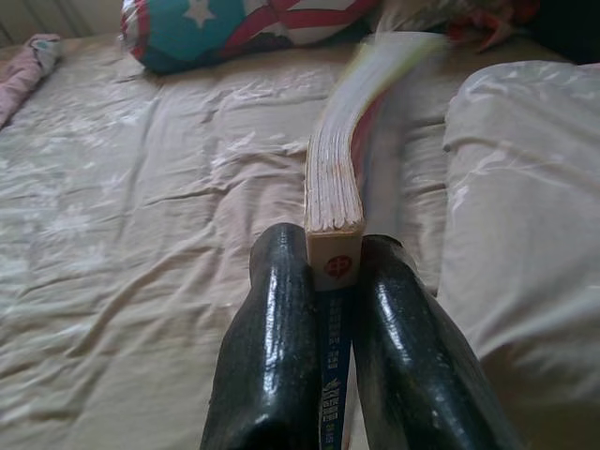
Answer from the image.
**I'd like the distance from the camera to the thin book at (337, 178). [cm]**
8.0 cm

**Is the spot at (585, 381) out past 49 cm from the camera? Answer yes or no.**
no

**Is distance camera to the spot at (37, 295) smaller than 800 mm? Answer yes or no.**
yes

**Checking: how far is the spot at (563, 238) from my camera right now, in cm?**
33.0 cm

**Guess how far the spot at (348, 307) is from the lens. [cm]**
8.0 cm

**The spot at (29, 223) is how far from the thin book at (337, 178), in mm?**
693 mm

